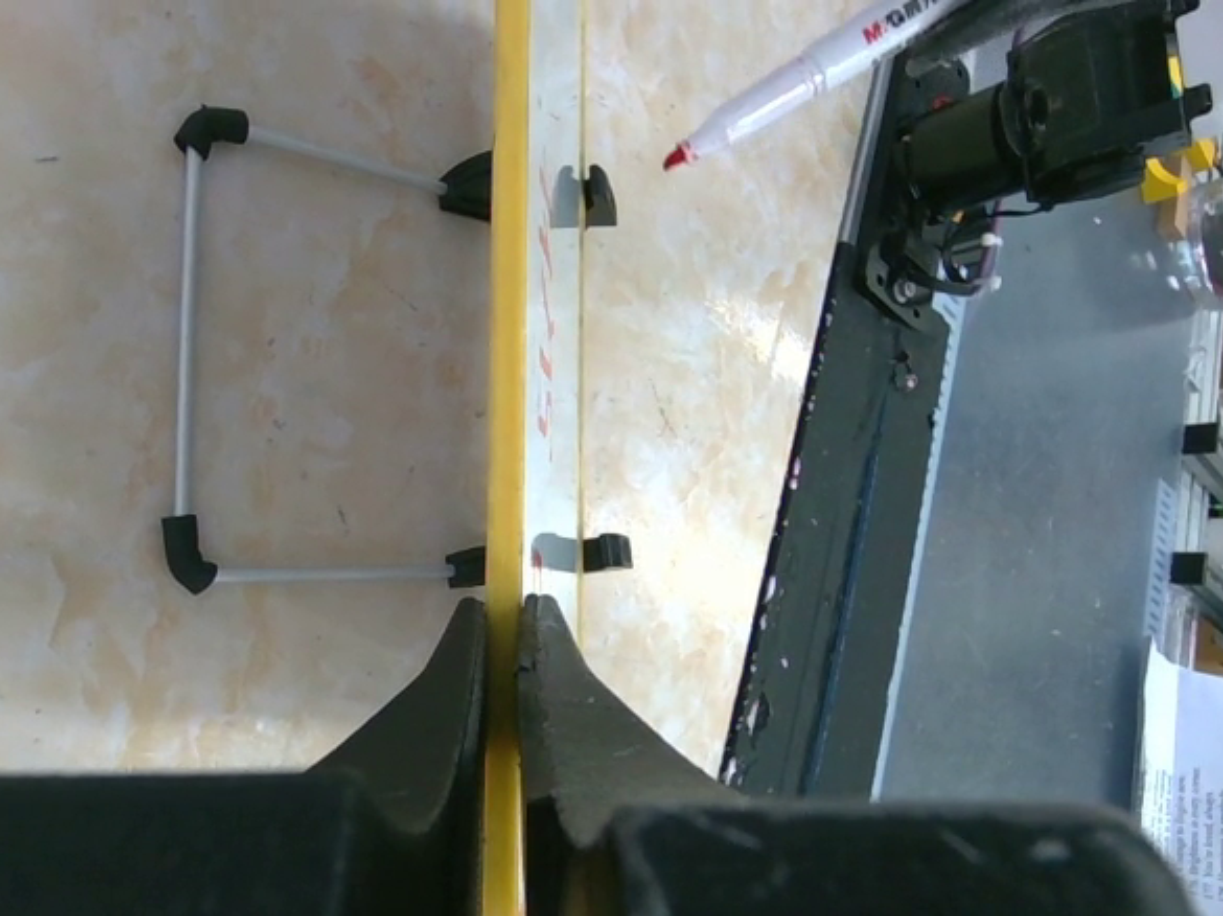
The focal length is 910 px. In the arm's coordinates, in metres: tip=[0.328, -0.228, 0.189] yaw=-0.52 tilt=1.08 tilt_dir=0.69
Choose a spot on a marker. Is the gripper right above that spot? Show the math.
Marker: at (854, 42)
Where the gripper would land: (209, 606)
Offset right in the picture ~ 0.062 m
Offset up in the picture ~ 0.109 m
Picture right, in the arm's axes = (cos(yaw), sin(yaw)) = (cos(-0.52), sin(-0.52)) = (0.868, -0.497)
Picture up, in the arm's axes = (-sin(yaw), cos(yaw)) = (0.497, 0.868)
Move = offset right * picture right + offset up * picture up = 0.062 * (0.868, -0.497) + 0.109 * (0.497, 0.868) = (0.108, 0.064) m
Target = tip + move = (0.328, -0.228) + (0.108, 0.064) = (0.436, -0.164) m
Length of the move = sqrt(0.108**2 + 0.064**2) = 0.126 m
Lined up (within 0.02 m)? 0.126 >= 0.02, so no
